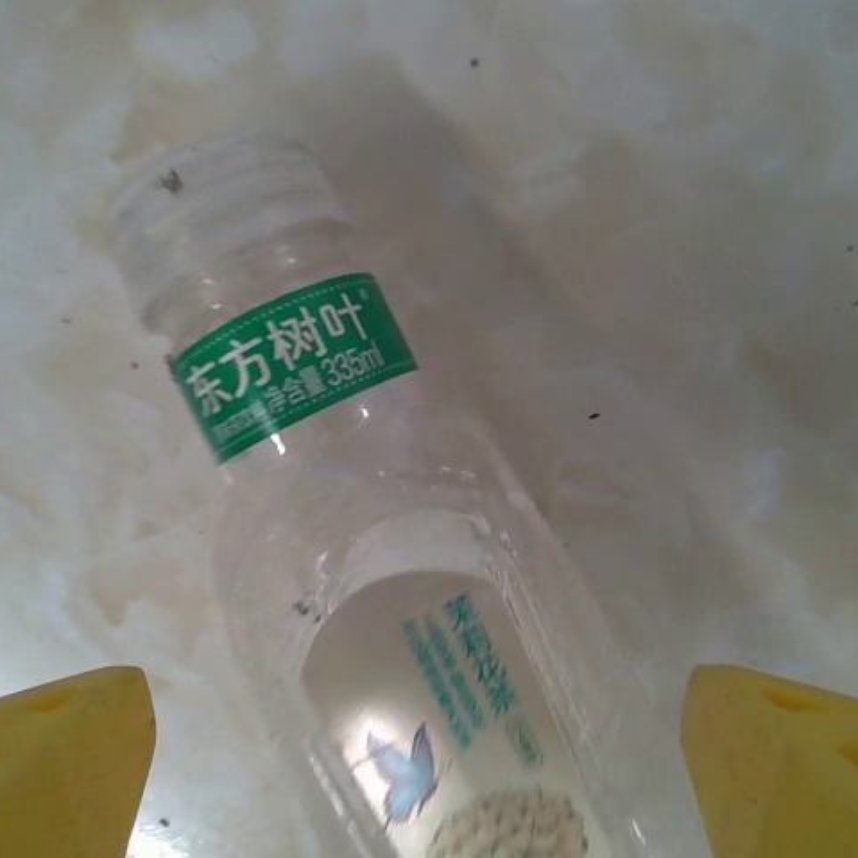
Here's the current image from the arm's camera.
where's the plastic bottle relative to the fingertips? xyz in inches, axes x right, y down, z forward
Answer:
0.2, 0.0, 0.3
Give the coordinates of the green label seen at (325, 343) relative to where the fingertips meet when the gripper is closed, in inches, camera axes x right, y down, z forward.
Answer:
-0.6, -2.0, 0.7
